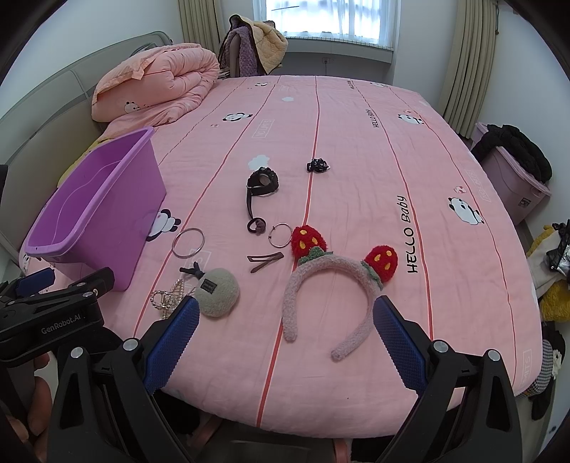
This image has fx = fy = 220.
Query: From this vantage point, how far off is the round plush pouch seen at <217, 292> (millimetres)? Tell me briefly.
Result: About 300 millimetres.
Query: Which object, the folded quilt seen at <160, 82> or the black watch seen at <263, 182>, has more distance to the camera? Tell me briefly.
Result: That would be the folded quilt.
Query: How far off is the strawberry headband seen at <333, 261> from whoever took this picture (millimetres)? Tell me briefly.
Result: Around 341 millimetres.
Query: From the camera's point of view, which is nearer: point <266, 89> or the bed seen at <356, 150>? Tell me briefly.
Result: The bed seen at <356, 150> is closer to the camera.
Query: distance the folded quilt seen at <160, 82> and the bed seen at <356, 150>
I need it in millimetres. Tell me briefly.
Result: About 935 millimetres.
